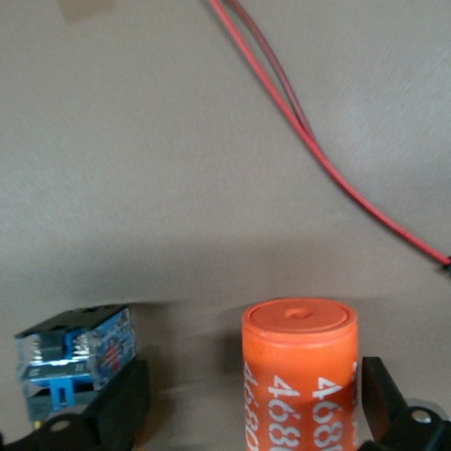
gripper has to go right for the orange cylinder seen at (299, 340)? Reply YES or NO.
YES.
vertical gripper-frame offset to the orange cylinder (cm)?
2.9 cm up.
